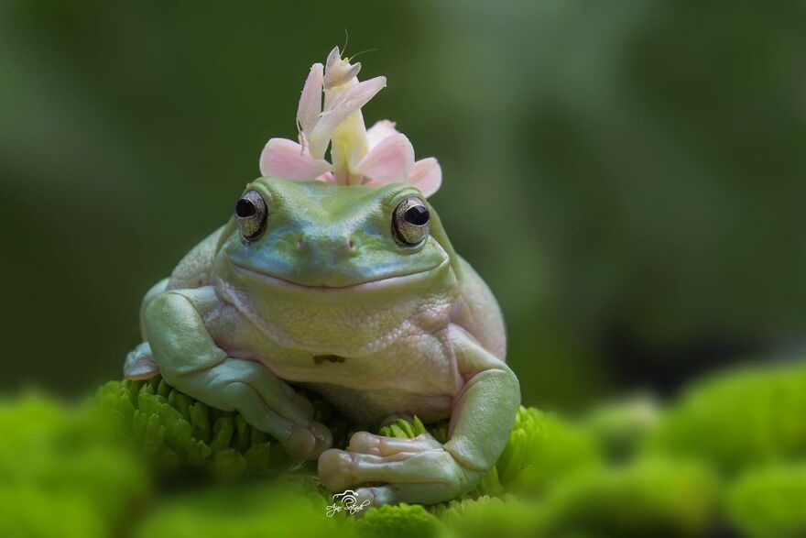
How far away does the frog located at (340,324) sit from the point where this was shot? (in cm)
Looks like 18.3 cm.

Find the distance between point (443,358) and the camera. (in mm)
It's 194 mm away.

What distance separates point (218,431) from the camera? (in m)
Estimated at 0.178 m.

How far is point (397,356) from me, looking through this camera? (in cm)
It's about 19.0 cm away.

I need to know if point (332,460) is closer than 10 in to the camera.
yes

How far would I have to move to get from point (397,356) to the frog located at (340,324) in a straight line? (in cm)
1.1 cm

